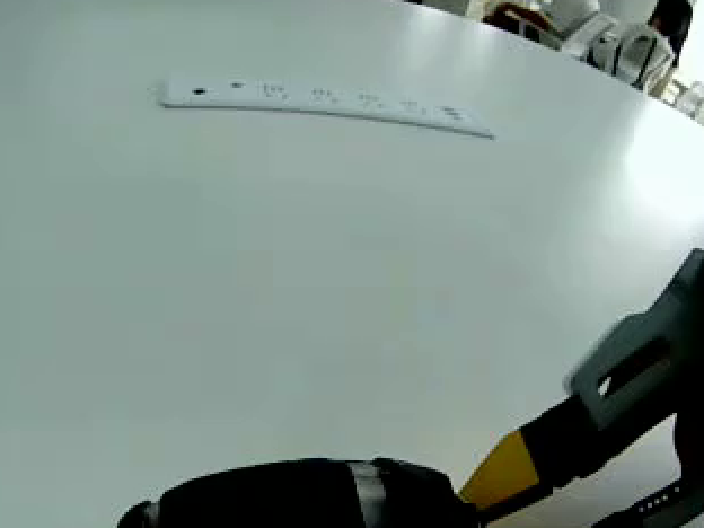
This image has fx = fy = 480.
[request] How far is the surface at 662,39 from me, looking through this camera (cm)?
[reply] The z-distance from the camera to the surface at 662,39 is 254.0 cm.
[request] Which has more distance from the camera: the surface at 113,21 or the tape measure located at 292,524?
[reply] Comparing how far the tape measure located at 292,524 and the surface at 113,21 are from the camera, the farther is the surface at 113,21.
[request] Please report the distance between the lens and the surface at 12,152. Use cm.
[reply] The distance from the camera to the surface at 12,152 is 23.7 cm.
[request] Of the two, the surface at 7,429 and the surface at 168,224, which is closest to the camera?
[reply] Of the two, the surface at 7,429 and the surface at 168,224, the one nearest the camera is the surface at 7,429.
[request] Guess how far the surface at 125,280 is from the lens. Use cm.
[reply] From the lens, the surface at 125,280 is about 19.1 cm away.
